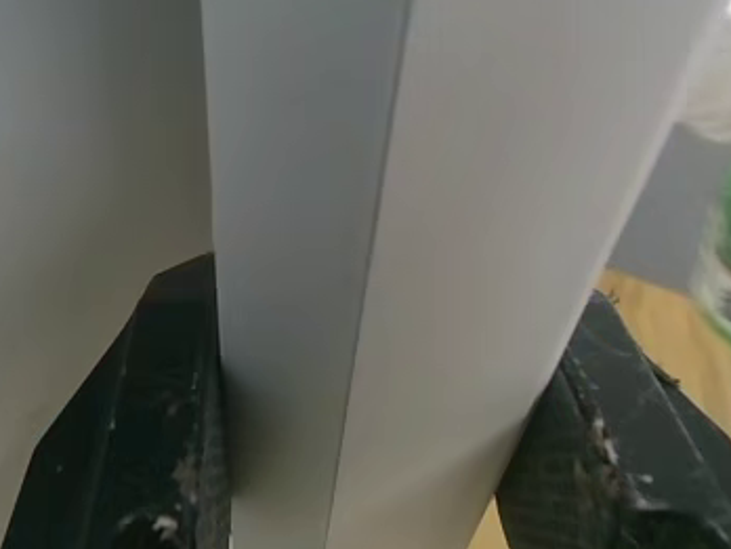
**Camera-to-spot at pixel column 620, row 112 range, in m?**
0.054 metres

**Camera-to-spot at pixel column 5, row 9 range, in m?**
0.066 metres

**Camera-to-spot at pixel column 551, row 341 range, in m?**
0.066 metres

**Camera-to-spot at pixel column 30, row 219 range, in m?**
0.078 metres

